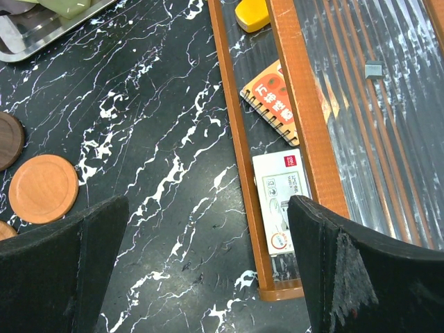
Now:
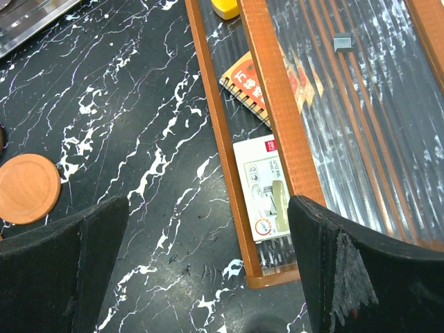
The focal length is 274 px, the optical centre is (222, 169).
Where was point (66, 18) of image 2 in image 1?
[91, 22]
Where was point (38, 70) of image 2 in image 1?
[61, 72]
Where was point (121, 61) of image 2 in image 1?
[143, 67]
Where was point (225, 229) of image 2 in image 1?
[239, 240]
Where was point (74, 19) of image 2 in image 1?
[99, 24]
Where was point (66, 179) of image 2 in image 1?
[84, 181]
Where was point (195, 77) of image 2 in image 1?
[215, 87]
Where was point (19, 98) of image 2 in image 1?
[41, 98]
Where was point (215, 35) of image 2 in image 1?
[237, 46]
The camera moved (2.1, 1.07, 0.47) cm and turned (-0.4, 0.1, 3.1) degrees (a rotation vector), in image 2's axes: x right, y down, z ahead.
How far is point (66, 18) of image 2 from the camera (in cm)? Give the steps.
Same point in image 1: (91, 22)
Lens distortion: small
Without the rotation = (91, 22) rotated by (0.4, -0.1, -3.1) degrees = (82, 27)
Shift in x = 82 - 66 = 16 px
Pixels from centre = 82 - 222 = -140 px
Depth = (focal length · move right - pixels from centre · move ahead) / shift = (274 · 2.1 - (-140) · 0.47) / 16 = (575.4 - (-65.8)) / 16 = 641.2 / 16 = 40.1 cm
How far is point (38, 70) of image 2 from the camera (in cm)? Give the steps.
Same point in image 1: (61, 72)
Lens distortion: small
Without the rotation = (61, 72) rotated by (0.4, -0.1, -3.1) degrees = (55, 79)
Shift in x = 55 - 38 = 17 px
Pixels from centre = 55 - 222 = -167 px
Depth = (focal length · move right - pixels from centre · move ahead) / shift = (274 · 2.1 - (-167) · 0.47) / 17 = (575.4 - (-78.49)) / 17 = 653.89 / 17 = 38.5 cm
